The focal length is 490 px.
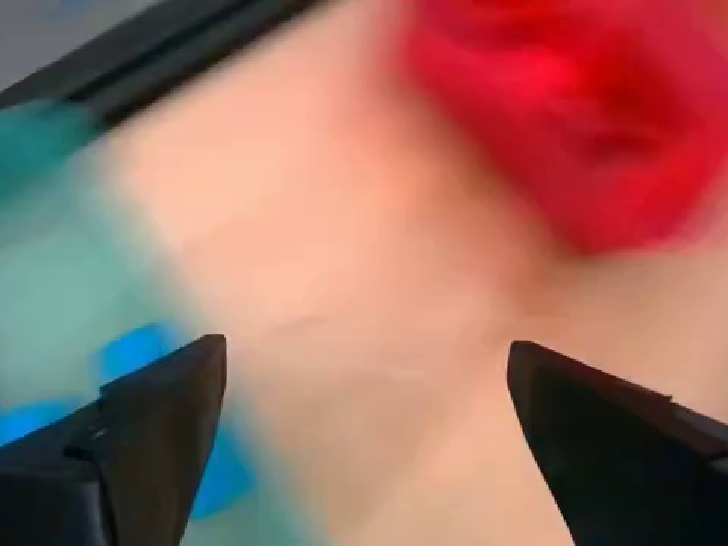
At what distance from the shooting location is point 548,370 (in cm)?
9.8

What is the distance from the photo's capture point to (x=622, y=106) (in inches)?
9.86

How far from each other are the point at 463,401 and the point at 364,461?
0.179 feet

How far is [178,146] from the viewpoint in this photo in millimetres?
228

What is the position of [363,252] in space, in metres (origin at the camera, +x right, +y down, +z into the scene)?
(-0.001, -0.010, 0.239)

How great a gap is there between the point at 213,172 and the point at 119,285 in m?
0.068

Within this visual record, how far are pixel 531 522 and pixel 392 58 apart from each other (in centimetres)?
24.1

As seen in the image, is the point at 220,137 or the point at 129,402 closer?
the point at 129,402

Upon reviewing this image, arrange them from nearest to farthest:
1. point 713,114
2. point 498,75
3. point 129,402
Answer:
1. point 129,402
2. point 498,75
3. point 713,114

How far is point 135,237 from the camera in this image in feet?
0.697

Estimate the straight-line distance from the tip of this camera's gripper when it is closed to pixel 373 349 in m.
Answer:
0.120

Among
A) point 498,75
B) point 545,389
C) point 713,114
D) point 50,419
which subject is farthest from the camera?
point 713,114

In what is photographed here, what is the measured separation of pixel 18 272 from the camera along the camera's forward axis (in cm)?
19.7

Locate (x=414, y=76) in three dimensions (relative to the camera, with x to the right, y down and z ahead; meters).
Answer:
(0.026, -0.104, 0.263)

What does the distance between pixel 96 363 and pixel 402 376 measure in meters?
0.133

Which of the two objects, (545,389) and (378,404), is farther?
(378,404)

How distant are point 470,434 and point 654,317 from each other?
12.5 cm

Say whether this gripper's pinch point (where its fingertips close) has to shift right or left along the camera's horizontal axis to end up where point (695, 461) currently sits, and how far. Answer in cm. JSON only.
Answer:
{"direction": "right", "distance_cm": 3.9}

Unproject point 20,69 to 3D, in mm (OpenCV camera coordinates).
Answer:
(-161, -96, 219)

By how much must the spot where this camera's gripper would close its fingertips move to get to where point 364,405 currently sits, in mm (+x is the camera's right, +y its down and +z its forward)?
(-3, 40, 111)

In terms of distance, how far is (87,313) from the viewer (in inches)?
7.87

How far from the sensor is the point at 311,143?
0.246 meters

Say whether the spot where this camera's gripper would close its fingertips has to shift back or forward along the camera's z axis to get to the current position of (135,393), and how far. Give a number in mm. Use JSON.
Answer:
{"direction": "back", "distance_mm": 36}

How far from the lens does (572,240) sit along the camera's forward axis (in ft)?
0.862

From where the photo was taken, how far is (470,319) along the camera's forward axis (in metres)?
0.245

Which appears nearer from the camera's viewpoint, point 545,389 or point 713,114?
point 545,389
